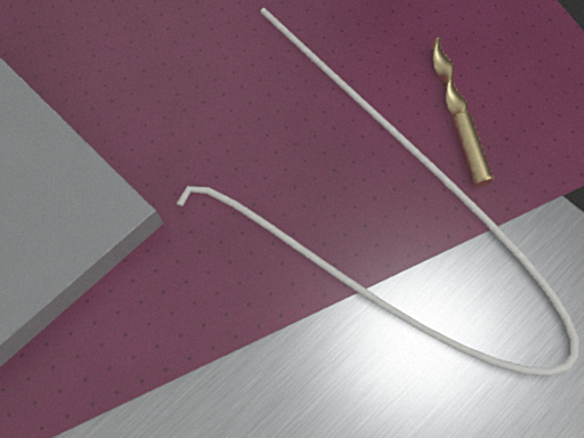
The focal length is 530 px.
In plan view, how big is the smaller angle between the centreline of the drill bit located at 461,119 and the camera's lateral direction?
80 deg

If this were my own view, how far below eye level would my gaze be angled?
68 deg

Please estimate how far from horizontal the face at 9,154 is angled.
0 deg

